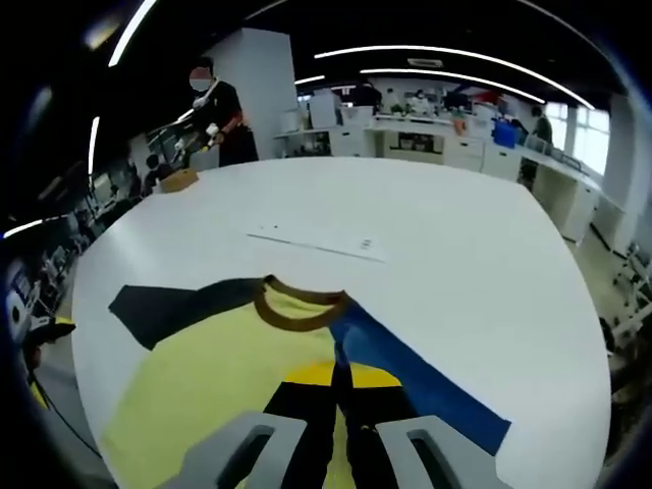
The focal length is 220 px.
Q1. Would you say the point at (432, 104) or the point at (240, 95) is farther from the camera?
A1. the point at (432, 104)

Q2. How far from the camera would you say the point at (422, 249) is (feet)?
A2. 1.1 feet

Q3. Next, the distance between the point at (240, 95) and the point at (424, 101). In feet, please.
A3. 15.0 feet

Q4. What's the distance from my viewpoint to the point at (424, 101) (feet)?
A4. 13.3 feet

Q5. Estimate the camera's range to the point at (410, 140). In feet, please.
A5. 12.7 feet

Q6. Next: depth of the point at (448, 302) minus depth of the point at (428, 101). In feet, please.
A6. -12.3 feet

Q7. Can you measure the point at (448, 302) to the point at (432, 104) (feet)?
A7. 19.7 feet

